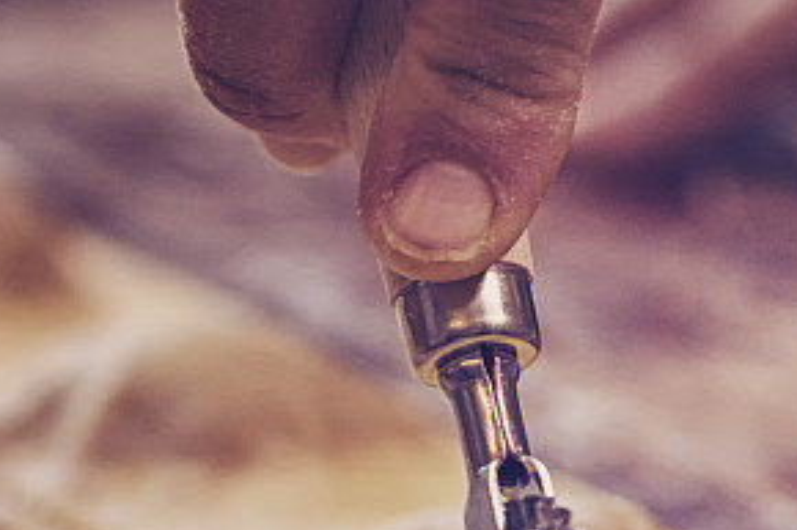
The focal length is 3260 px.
[request] Can I get the width of the cutter handle seen at 468,314, in millimetres? Reply in plain English.
[reply] About 12 mm, judging by the image.
[request] Please tell me the depth of the cutter handle seen at 468,314 as seen from the camera. I need it in millimetres. Reply in plain English.
[reply] Approximately 297 mm.
